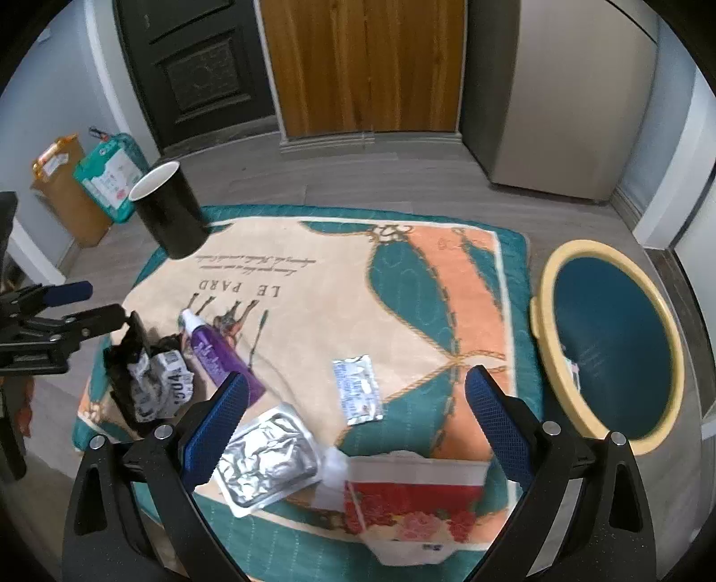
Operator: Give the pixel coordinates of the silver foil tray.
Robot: (268, 461)
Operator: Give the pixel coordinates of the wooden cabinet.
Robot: (362, 62)
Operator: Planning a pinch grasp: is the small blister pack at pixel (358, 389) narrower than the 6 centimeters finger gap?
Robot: Yes
